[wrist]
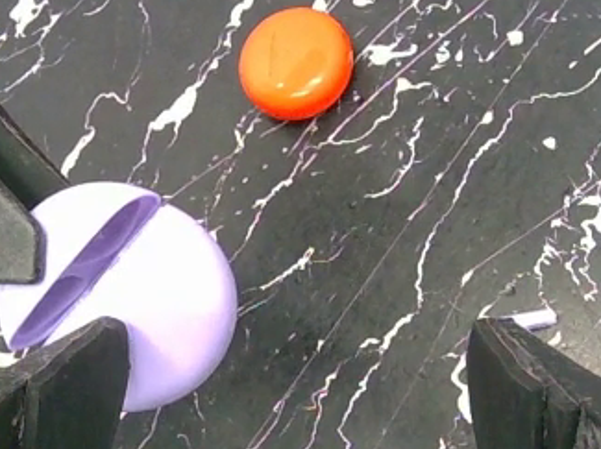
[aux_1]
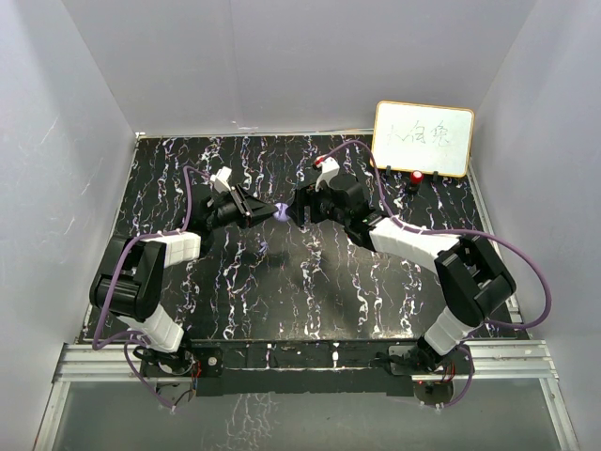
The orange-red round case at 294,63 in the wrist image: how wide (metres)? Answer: 0.049
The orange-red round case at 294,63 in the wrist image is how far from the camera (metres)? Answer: 0.301
